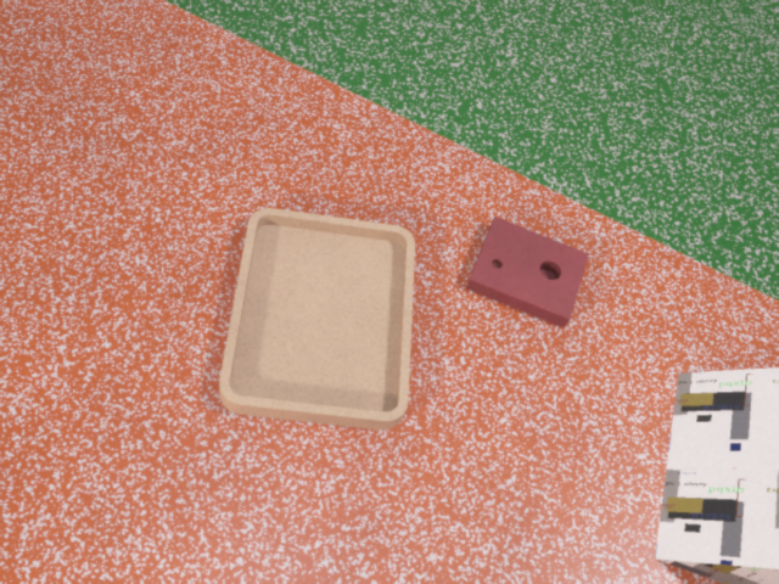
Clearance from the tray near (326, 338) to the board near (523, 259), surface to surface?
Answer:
4cm
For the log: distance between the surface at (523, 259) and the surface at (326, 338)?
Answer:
14cm
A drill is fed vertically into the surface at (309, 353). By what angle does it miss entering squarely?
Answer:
0°
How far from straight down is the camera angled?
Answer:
33°
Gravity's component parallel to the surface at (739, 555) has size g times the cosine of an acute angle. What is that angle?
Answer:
46°
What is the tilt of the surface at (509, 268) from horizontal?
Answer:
0°
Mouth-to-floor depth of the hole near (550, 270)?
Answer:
1cm
